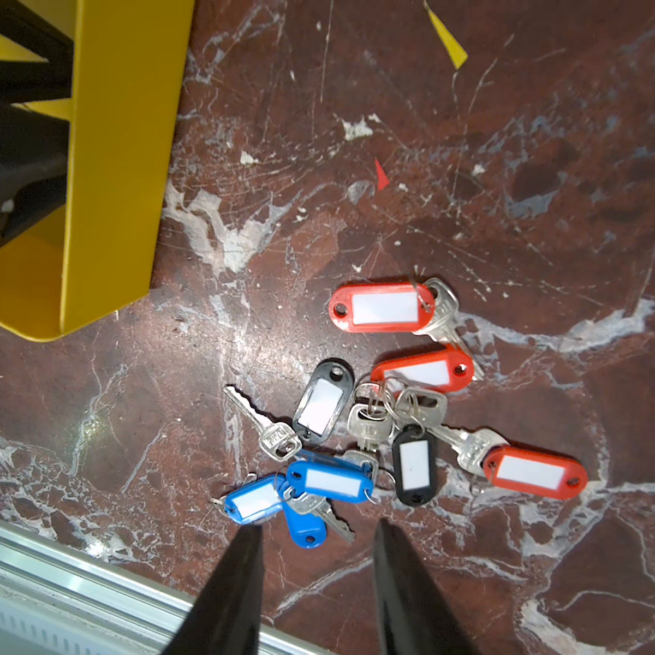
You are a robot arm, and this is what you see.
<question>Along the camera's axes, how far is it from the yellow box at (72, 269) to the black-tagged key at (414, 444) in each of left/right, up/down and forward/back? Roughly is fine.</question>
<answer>right by 0.14 meters, down by 0.08 meters, forward by 0.06 meters</answer>
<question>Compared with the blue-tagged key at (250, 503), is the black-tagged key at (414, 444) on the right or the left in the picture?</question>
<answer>right</answer>
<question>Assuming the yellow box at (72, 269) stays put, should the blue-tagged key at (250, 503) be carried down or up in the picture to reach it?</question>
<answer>up</answer>
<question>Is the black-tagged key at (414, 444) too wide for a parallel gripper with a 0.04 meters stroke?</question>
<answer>no</answer>
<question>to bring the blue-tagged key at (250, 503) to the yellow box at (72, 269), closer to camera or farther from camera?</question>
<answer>closer</answer>
